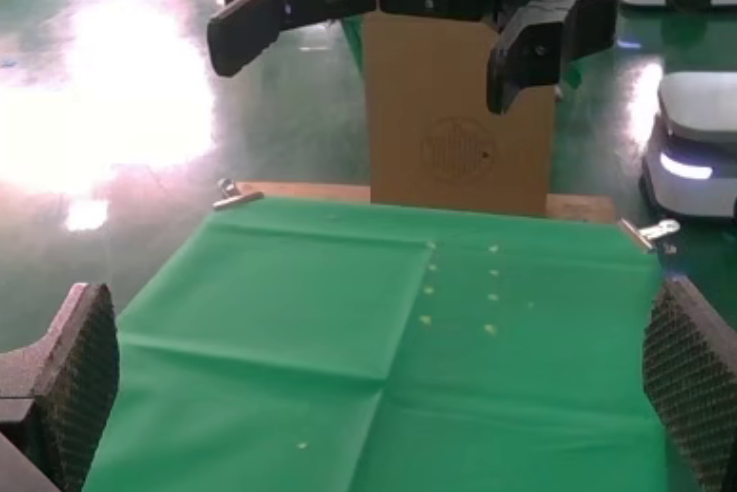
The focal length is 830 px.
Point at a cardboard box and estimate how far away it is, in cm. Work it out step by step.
Location: (462, 158)
Edges: (367, 106), (553, 122)
Apparent size = √((553 - 367)² + (122 - 106)²) = 187 px
Physical size ≈ 39.0 cm
Depth = focal length × physical size / apparent size = 830 × 39.0 / 187 = 173.1 cm
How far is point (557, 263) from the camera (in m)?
1.029
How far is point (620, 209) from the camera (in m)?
2.405
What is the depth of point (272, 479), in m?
0.741
